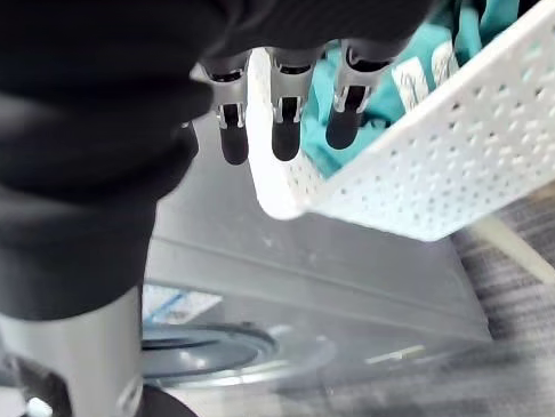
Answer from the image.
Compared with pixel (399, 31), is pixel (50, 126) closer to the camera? yes
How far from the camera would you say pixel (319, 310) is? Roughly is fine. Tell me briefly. Roughly 27 cm.
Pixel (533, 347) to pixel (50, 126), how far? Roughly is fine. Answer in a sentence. I get 54 cm.
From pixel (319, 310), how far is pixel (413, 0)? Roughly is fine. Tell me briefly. Roughly 23 cm in a straight line.
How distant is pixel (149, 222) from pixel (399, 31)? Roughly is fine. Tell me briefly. About 7 cm apart.
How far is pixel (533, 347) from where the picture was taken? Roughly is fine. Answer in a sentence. It's roughly 45 cm from the lens.
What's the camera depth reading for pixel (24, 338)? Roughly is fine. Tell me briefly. Depth: 7 cm.
